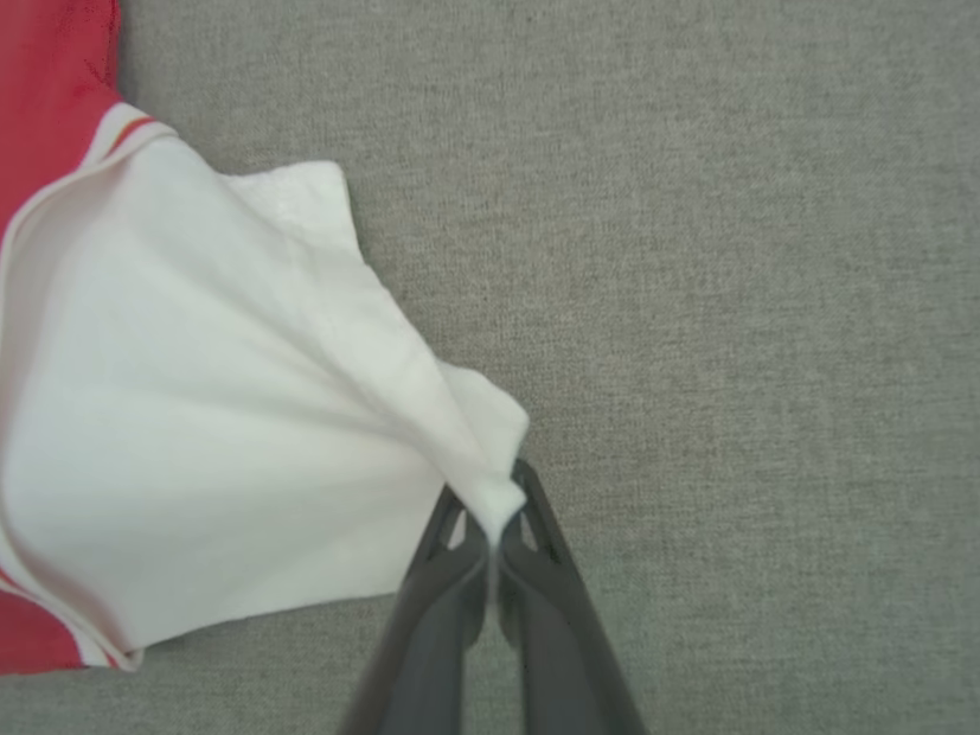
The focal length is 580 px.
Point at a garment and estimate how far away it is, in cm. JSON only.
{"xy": [100, 426], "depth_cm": 13.6}
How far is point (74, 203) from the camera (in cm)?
14.7
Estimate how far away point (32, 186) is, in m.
0.15
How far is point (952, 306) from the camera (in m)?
0.14
